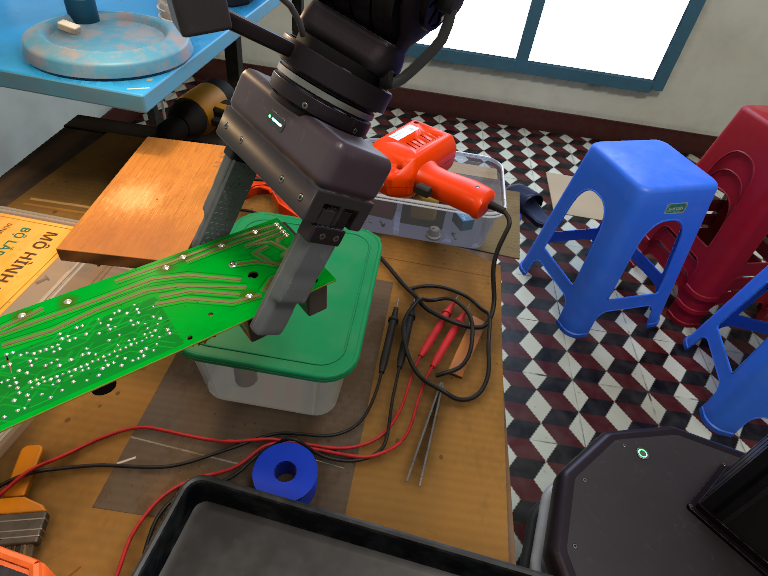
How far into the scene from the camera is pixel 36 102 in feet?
5.095

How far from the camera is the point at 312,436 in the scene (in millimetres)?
483

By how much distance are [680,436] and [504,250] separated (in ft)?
1.758

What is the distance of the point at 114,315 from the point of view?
316mm

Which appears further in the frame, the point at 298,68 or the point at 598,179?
the point at 598,179

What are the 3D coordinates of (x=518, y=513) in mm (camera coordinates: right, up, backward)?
(280, -469, -1072)

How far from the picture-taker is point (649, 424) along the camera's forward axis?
4.178 ft

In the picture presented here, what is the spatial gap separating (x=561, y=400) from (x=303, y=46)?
121.0cm

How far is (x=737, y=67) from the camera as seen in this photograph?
7.127 feet

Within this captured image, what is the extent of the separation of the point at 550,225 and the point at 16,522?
4.607 feet

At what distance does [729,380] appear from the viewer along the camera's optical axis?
1252mm

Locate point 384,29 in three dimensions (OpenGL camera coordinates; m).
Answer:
(0.000, 0.137, -0.272)

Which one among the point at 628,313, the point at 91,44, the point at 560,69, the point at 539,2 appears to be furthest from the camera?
the point at 560,69

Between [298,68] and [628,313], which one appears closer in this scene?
[298,68]

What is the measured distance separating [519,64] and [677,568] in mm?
2014

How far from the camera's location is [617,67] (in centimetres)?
221.4

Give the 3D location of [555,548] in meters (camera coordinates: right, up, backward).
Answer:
(0.258, -0.392, -0.775)

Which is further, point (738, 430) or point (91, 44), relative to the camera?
point (738, 430)

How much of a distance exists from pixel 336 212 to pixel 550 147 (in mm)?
2257

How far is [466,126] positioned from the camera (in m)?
2.389

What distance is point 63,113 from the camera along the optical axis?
1.680 m

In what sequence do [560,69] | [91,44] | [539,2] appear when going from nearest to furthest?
[91,44] < [539,2] < [560,69]

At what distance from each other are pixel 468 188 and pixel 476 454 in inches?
11.86
